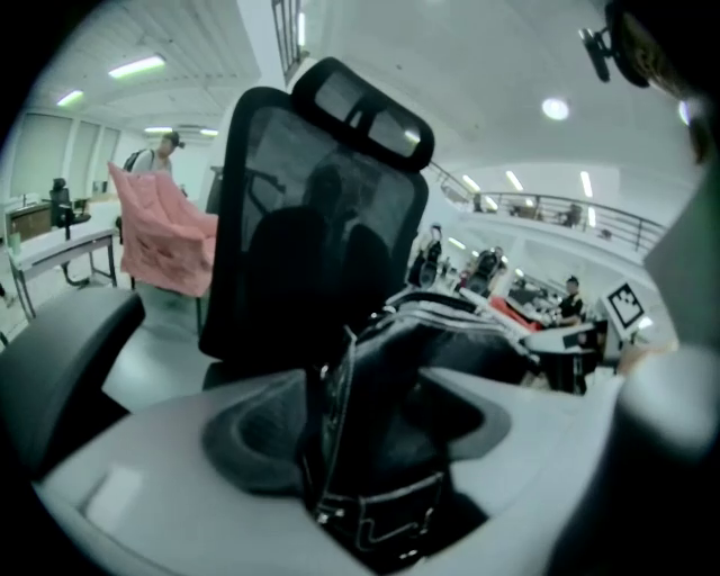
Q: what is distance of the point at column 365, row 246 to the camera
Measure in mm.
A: Estimated at 378 millimetres.
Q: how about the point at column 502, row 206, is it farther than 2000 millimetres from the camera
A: yep
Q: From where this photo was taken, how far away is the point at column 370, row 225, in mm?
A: The camera is 375 millimetres from the point at column 370, row 225.
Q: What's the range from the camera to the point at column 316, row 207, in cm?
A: Roughly 29.8 centimetres.
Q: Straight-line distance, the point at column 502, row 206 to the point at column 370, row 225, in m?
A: About 5.802 metres apart.
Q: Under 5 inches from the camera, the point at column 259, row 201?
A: nope
